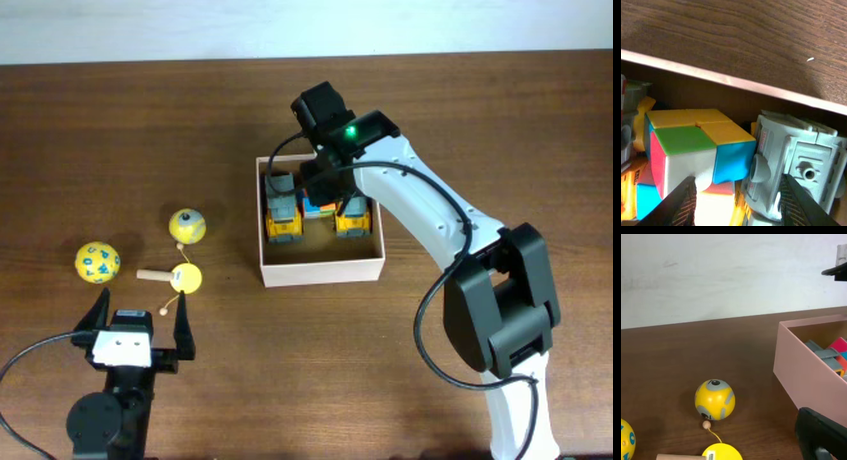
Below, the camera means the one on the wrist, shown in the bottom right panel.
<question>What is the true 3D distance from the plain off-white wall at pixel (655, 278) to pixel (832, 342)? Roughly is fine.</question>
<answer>Roughly 44 cm</answer>
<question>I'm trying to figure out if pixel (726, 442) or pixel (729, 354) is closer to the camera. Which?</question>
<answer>Pixel (726, 442)</answer>
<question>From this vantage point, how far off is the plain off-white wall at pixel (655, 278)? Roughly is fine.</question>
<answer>Roughly 53 cm</answer>
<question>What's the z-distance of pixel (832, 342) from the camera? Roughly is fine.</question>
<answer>Roughly 37 cm</answer>
